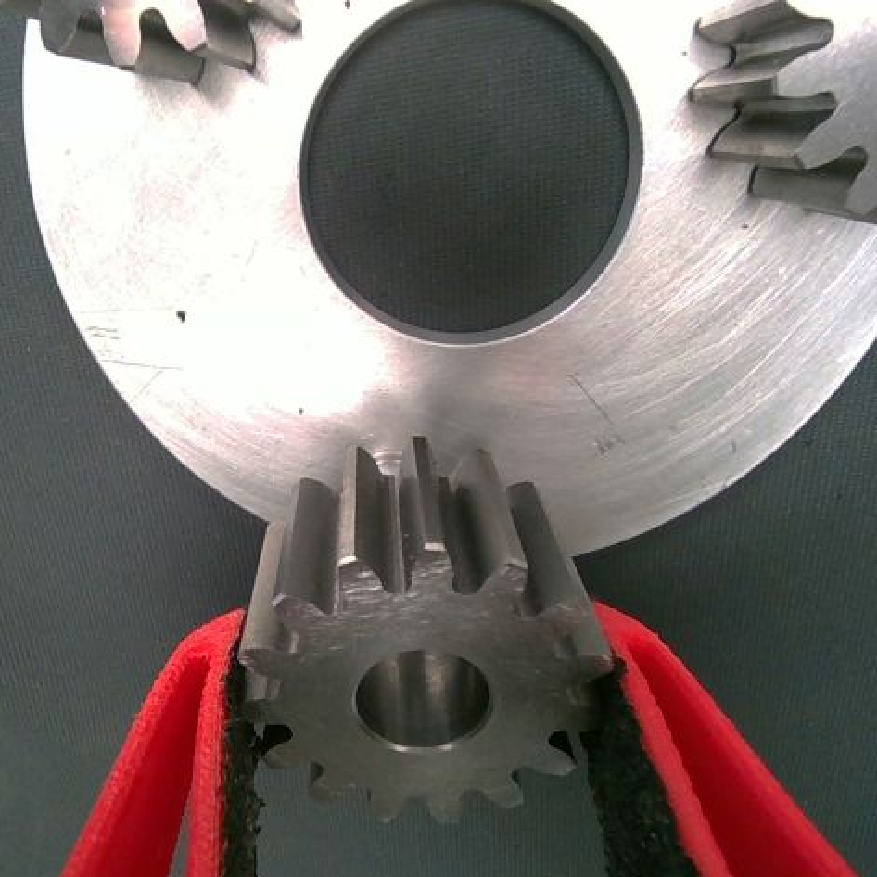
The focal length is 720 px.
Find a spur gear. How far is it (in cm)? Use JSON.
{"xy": [423, 644], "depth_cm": 7.7}
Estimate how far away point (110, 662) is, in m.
0.16
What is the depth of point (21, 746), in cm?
17.0
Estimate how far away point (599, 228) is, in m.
0.11
